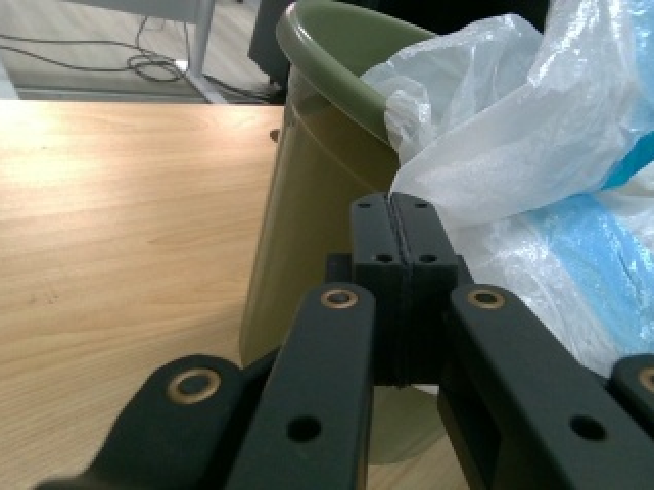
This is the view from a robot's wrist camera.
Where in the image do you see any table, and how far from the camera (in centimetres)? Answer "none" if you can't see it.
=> (82, 227), 33 centimetres
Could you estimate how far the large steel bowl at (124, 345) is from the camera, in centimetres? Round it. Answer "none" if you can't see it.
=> none
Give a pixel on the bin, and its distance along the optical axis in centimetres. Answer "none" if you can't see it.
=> (323, 194), 17 centimetres
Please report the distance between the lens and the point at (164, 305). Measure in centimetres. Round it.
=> 30 centimetres.
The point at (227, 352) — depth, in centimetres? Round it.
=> 29 centimetres.
